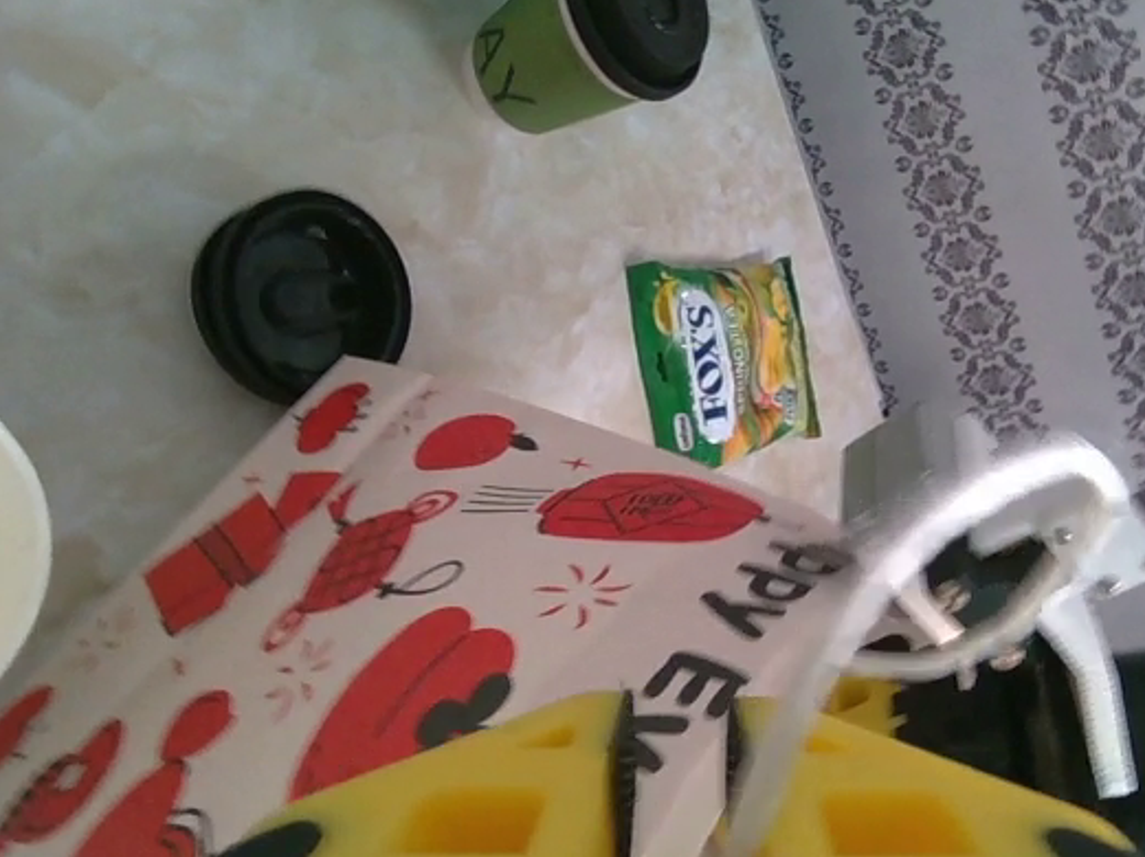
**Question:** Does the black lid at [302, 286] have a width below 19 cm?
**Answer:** yes

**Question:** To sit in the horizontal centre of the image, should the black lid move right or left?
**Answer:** right

